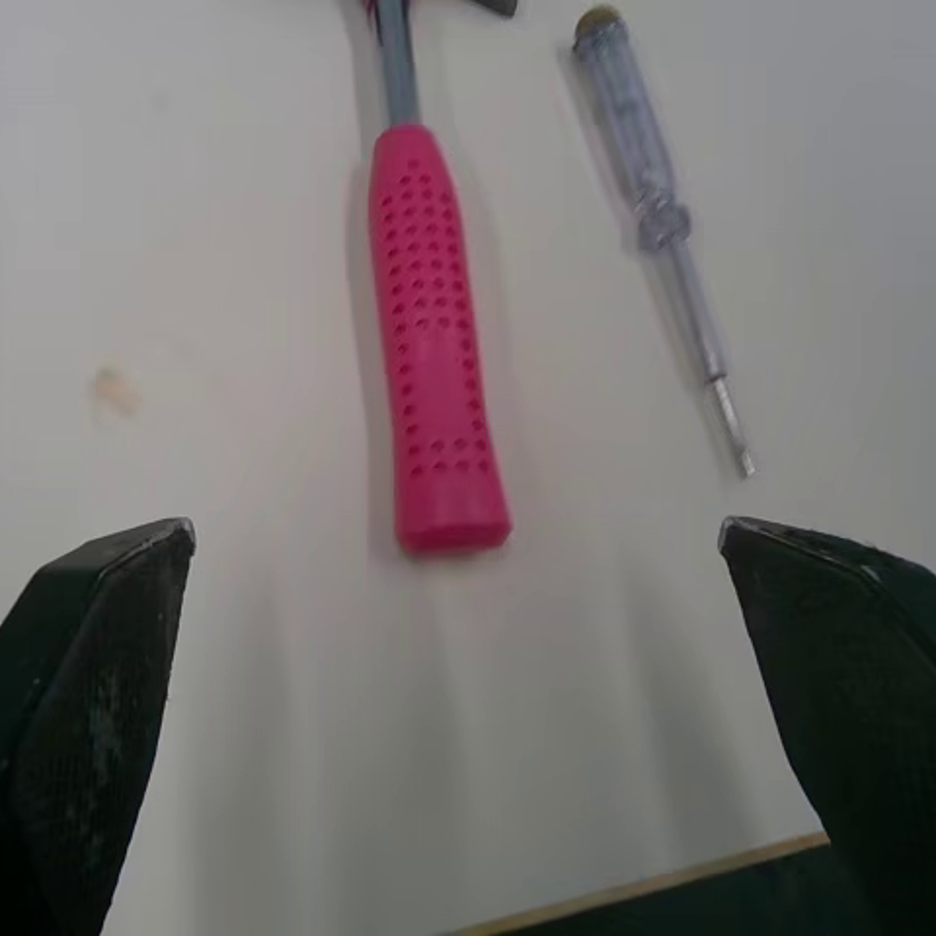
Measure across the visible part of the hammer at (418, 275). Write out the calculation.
Actual size ≈ 2.1 cm
Opposite edges: (375, 279), (467, 271)
Size in the image = √((467 − 375)² + (279 − 271)²) = 92 px
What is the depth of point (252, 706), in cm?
15.0
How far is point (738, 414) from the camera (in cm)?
18.1
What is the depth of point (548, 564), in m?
0.167
